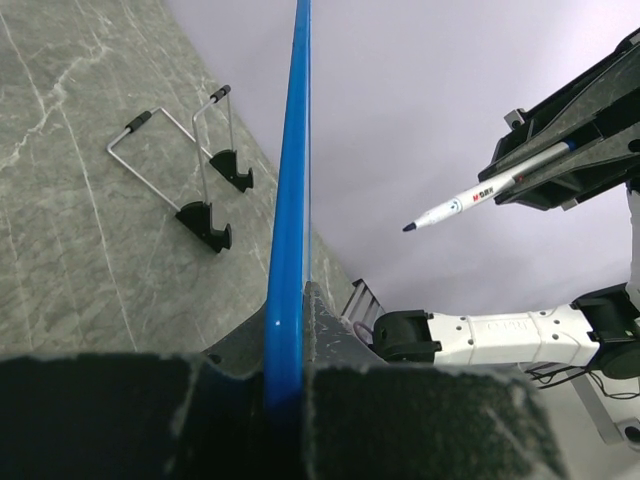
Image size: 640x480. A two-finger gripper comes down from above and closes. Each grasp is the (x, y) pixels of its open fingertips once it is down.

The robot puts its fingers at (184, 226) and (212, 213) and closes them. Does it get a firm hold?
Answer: Yes

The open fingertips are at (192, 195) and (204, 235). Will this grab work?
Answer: No

